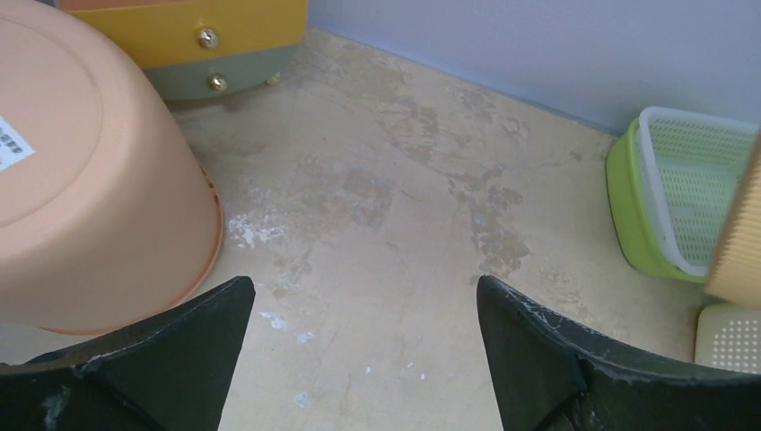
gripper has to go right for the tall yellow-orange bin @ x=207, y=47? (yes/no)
No.
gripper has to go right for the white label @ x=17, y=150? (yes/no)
No.
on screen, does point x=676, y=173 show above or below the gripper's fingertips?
Above.
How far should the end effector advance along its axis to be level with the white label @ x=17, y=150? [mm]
100 mm.
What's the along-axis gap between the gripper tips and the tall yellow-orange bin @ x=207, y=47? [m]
0.329 m.
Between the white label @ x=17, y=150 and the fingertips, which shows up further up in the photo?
The white label @ x=17, y=150.
